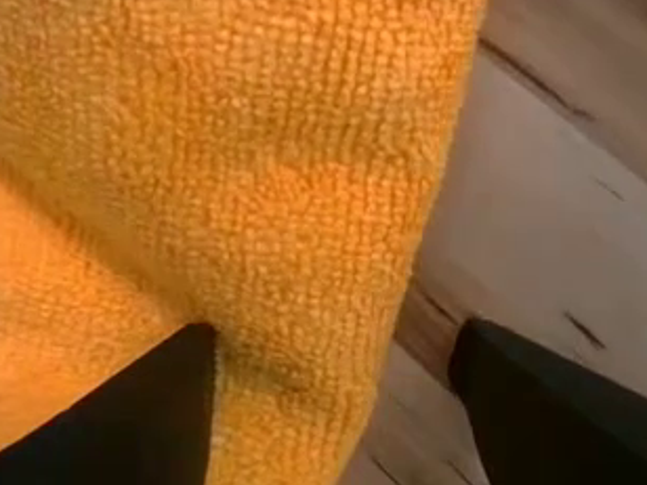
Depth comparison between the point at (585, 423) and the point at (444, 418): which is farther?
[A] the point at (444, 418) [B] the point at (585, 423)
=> [A] the point at (444, 418)
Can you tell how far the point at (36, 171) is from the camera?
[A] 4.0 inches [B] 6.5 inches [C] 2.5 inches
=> [A] 4.0 inches
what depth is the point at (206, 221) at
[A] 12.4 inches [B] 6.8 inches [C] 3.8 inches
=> [C] 3.8 inches
